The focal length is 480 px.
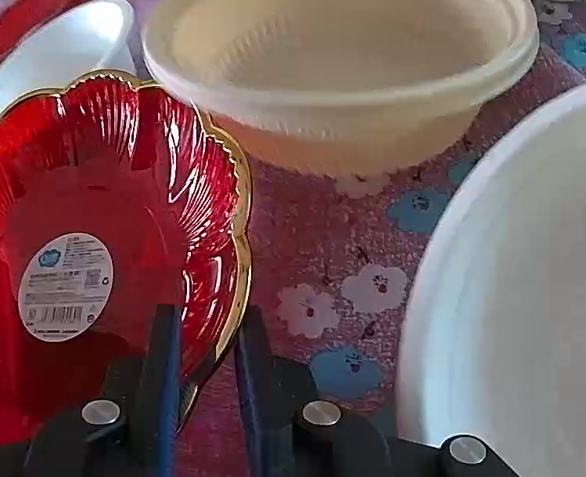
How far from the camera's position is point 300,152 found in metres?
0.152

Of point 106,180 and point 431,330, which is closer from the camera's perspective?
point 431,330

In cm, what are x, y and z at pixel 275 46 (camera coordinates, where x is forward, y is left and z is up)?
(20.7, 0.6, 8.7)

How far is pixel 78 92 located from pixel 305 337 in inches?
5.13

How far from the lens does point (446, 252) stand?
12.2 cm

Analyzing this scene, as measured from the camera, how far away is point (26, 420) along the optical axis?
0.149m

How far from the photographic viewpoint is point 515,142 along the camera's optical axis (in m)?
0.118

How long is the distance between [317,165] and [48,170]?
11.5 centimetres

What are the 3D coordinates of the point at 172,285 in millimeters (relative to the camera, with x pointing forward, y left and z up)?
(160, 41, -16)

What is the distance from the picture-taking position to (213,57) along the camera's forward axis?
7.38 inches

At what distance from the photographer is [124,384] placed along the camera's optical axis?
8.8cm

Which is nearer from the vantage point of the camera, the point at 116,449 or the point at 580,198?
the point at 116,449

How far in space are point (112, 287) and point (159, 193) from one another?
0.129 feet

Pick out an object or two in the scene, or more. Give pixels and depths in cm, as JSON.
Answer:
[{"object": "cream bowl", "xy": [341, 45], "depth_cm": 21.0}]

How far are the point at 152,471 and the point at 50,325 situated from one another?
0.118m

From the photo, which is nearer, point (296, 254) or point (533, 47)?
point (533, 47)

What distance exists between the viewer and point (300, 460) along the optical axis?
75 millimetres

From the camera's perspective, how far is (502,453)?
0.118 m
